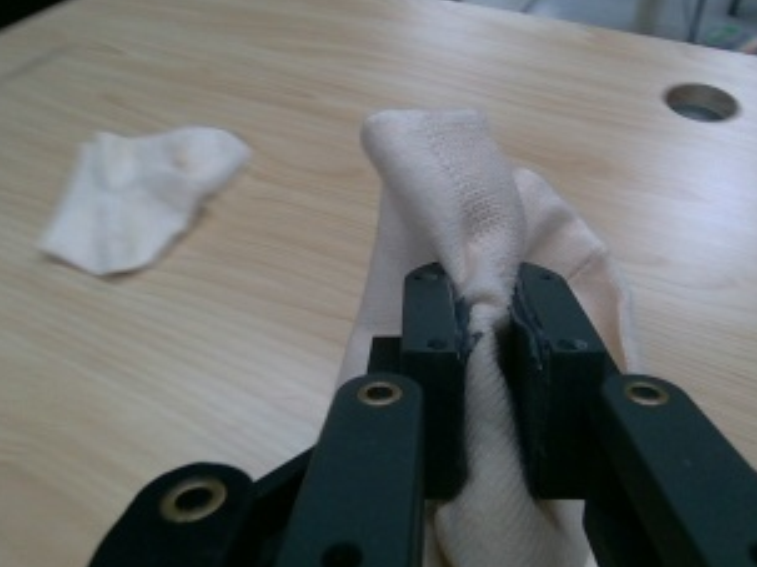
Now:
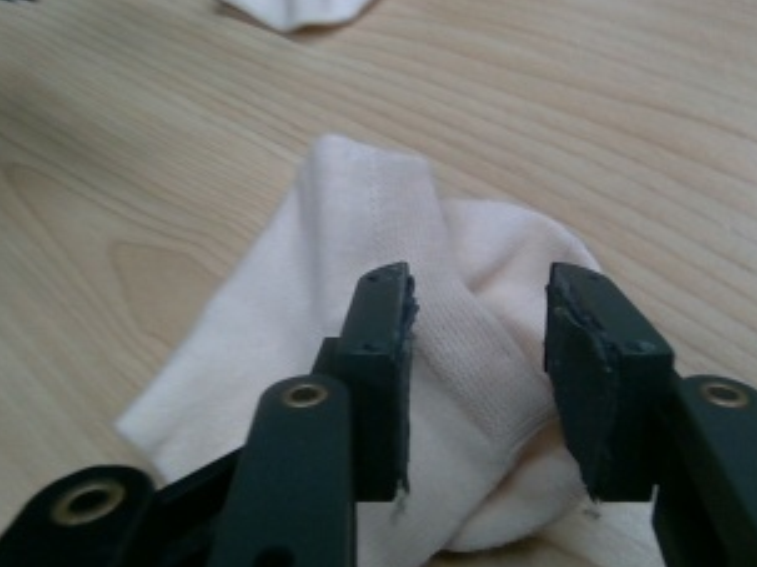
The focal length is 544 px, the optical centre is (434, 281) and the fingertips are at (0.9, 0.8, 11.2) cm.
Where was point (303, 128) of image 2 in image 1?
[109, 354]
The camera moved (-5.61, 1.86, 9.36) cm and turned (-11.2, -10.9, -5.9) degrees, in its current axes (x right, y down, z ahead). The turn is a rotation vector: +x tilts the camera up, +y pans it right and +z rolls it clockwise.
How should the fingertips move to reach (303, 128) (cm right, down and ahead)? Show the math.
Same point in image 1: (109, 354)
Lens distortion: small
With the camera's turn undone = (109, 354) rotated by (11.2, 10.9, 5.9) degrees = (237, 220)
Shift in y = 220 - 128 = 92 px
Pixels from centre = 220 - 281 = -61 px
Depth = (focal length * move down - pixels from centre * move ahead) / shift = (544 * 1.86 - (-61) * 9.36) / 92 = (1011.84 - (-570.96)) / 92 = 1582.8 / 92 = 17.2 cm
Right of the camera = (x - centre x) * depth / focal length = (303 - 434) * 17.2 / 544 = -4.1 cm
Down from the camera = (y - centre y) * depth / focal length = (128 - 281) * 17.2 / 544 = -4.8 cm
Offset = (right, down, depth) - fingertips = (-4.1, -4.8, 17.2) - (0.9, 0.8, 11.2) = (-5.0, -5.6, 6.0) cm
Would the fingertips close on that exact spot? no
